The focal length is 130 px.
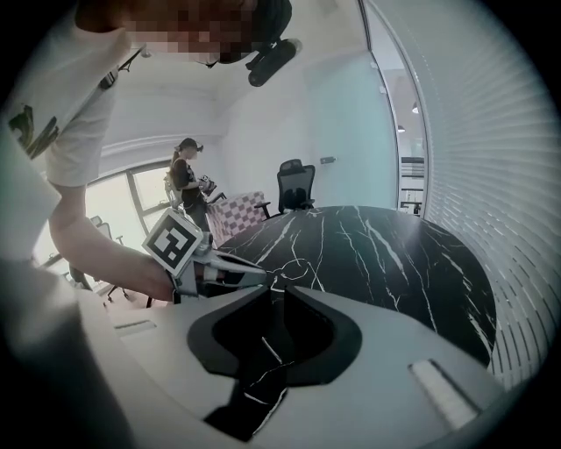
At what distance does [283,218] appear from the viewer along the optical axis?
2.155 feet

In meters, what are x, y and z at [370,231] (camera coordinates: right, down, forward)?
(0.288, 0.031, 0.373)

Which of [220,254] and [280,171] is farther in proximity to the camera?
[280,171]

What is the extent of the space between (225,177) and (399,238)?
3135mm

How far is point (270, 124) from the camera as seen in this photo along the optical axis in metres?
1.745

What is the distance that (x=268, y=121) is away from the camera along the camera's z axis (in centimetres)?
173.9

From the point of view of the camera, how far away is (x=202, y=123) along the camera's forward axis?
2094mm

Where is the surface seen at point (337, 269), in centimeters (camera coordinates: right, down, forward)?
(12.8, 10.5, 26.8)

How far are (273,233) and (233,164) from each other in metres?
2.521

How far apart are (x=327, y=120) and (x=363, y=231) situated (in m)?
1.605

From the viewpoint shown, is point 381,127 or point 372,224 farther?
point 381,127

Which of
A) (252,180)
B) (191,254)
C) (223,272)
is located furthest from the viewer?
(252,180)

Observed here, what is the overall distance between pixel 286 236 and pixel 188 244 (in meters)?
0.352

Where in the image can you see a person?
(188,184)

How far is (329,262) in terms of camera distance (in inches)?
11.66

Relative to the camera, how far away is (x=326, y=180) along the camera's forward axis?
164.3 centimetres

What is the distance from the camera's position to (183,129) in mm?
1852

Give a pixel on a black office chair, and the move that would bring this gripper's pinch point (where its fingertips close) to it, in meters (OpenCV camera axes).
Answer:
(296, 186), offset (0.215, -0.494, 1.478)

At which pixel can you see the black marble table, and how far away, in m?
(395, 255), 0.250 m

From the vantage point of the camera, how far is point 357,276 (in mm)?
235
